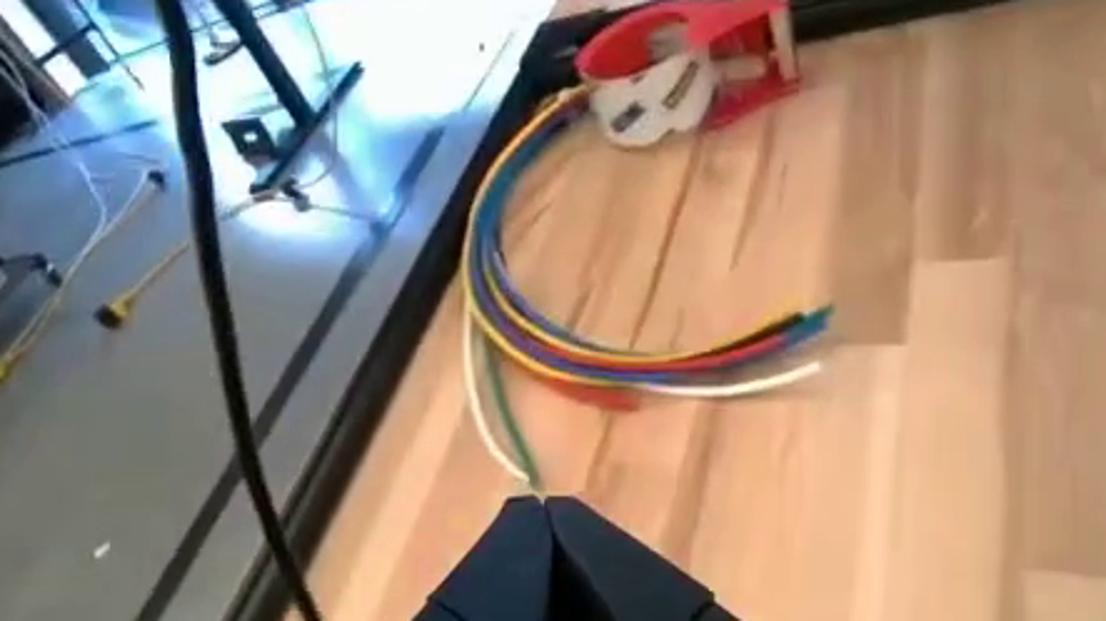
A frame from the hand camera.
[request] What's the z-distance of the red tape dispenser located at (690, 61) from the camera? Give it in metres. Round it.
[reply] approximately 0.51 metres
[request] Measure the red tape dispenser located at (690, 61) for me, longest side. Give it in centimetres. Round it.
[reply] approximately 13 centimetres
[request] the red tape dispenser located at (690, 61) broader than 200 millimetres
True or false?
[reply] false
